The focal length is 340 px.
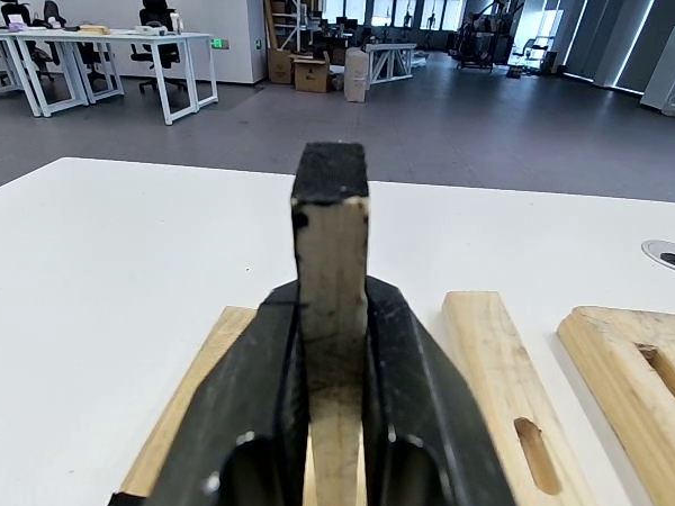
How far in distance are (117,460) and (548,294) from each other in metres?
0.284

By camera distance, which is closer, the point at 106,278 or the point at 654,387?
the point at 654,387

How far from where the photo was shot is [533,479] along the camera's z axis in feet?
0.414

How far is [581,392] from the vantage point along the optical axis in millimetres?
181

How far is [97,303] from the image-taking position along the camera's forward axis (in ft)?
0.742

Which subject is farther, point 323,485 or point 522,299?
point 522,299

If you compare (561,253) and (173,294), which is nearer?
(173,294)

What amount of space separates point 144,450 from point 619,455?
21.2 cm

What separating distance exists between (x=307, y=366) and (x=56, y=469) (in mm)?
150

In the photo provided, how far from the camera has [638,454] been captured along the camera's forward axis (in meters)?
0.146

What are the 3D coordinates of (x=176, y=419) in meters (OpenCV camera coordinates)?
(-0.070, 0.073, 0.147)

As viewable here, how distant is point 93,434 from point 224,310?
0.270 ft

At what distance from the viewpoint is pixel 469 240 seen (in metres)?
0.316

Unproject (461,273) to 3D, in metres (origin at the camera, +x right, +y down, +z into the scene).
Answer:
(0.100, 0.017, 0.272)

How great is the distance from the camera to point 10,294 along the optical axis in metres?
0.230

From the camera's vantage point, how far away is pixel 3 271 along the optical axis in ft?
0.817

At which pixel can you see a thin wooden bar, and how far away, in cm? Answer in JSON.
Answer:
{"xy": [330, 229], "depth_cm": 5.9}

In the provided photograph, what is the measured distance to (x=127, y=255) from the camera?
27.2cm
